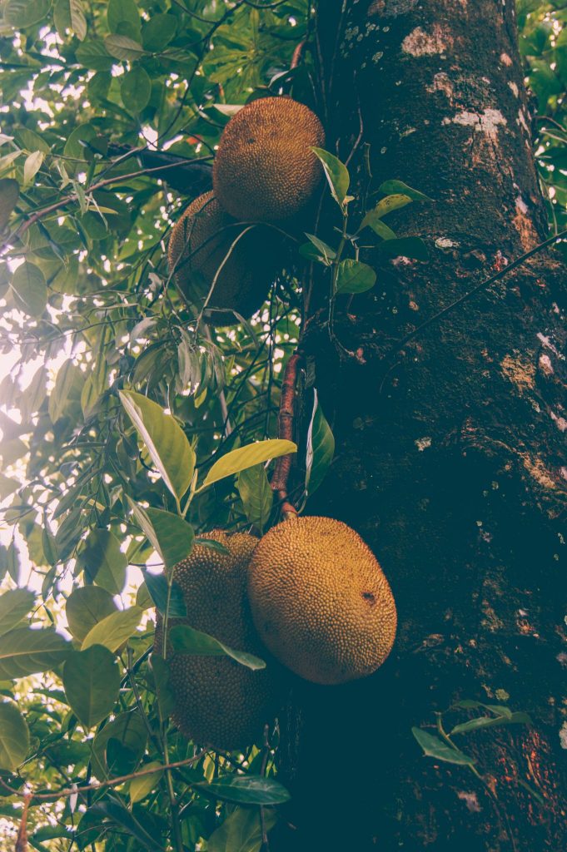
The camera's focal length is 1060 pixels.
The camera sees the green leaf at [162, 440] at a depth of 1.43 m.
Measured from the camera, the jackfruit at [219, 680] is 1.61 m away.
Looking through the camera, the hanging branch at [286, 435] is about 1.85 m away.
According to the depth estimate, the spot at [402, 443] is 1.66 m from the camera.
